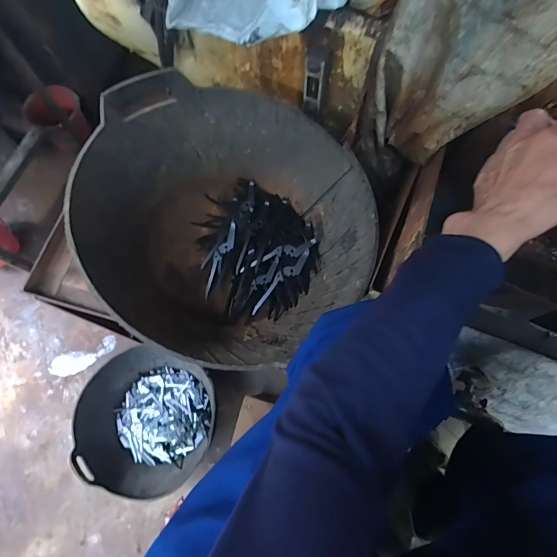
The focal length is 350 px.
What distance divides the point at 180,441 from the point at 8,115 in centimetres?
144.0

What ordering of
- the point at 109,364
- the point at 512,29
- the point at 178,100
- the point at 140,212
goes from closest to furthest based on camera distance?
the point at 512,29, the point at 178,100, the point at 140,212, the point at 109,364

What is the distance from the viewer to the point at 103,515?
45.06 inches

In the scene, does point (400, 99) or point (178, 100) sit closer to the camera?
point (400, 99)

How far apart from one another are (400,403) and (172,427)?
3.510 ft

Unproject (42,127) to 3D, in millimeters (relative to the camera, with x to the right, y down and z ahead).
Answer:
(-974, -621, 1450)

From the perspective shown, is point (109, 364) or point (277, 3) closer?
point (277, 3)

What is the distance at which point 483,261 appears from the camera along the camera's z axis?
10.76 inches

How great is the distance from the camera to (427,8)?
383mm

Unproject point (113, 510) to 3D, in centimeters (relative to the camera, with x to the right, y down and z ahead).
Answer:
(-54.1, 76.1, 115.2)

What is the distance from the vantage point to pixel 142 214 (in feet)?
2.028

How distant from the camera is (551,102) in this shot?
42.3cm

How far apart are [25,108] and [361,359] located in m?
1.764

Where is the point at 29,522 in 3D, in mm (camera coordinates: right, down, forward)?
(-813, 797, 1147)

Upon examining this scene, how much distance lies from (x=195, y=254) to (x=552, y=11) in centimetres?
58.2

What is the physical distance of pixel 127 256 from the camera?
547mm

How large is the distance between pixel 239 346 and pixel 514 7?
51.0cm

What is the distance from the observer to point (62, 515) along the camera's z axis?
1.142 metres

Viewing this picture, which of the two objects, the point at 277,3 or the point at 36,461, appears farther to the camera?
the point at 36,461

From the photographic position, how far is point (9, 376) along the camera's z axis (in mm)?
1284

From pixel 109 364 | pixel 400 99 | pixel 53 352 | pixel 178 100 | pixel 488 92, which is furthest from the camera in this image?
pixel 53 352

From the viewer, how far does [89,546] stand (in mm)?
1122

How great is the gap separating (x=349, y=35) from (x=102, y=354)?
126.5 cm
